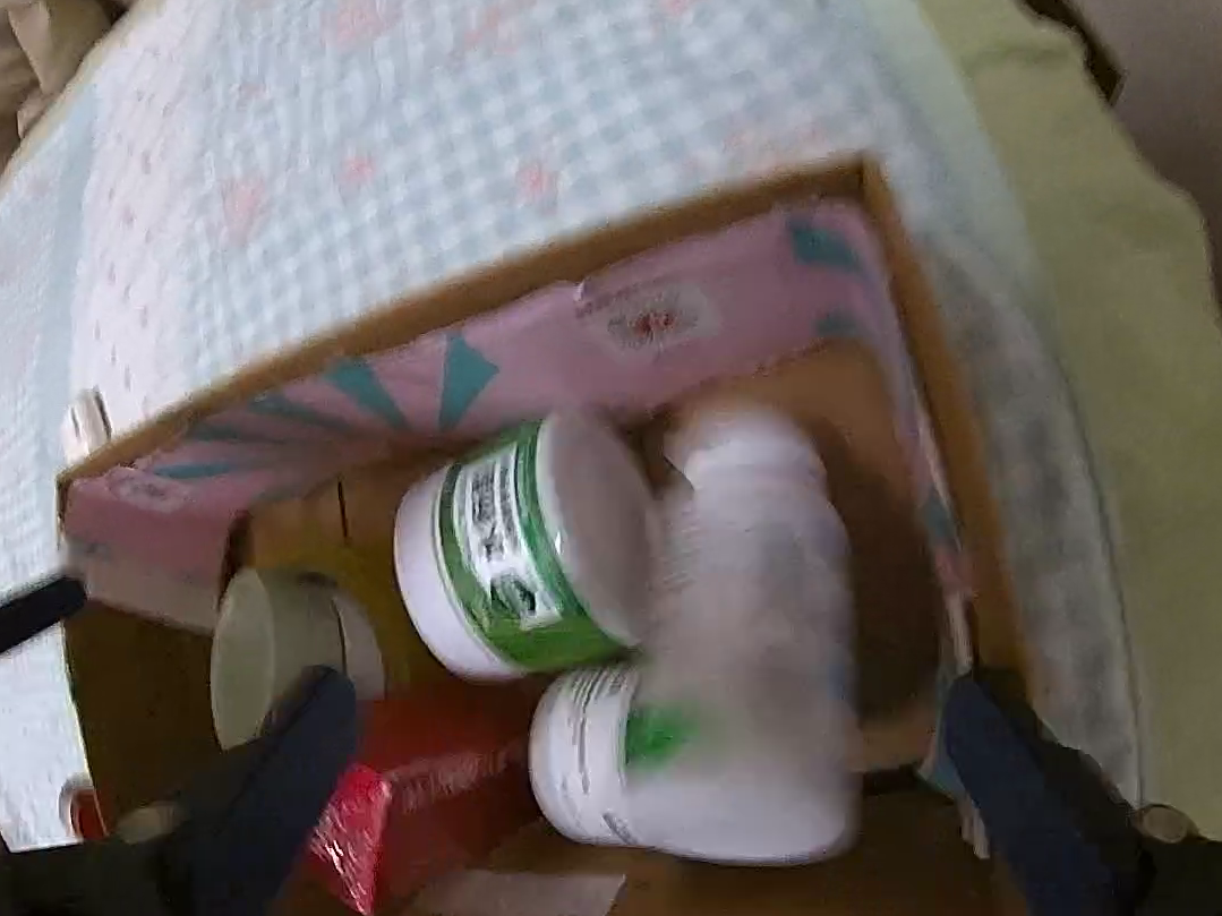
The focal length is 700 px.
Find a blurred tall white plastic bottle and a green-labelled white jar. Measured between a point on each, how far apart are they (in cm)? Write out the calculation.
Blurred tall white plastic bottle: pixel (760, 667), depth ~ 14.8 cm
Green-labelled white jar: pixel (522, 554), depth ~ 16.5 cm
Offset in the image plane ~ 6.0 cm
Depth offset = 16.5 - 14.8 = 1.7 cm
Total distance = sqrt(offset in the image plane**2 + depth offset**2) = sqrt(6.0**2 + 1.7**2) = 6.2 cm
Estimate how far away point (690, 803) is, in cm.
13.9
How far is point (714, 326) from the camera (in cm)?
17.7
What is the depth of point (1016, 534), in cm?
18.2
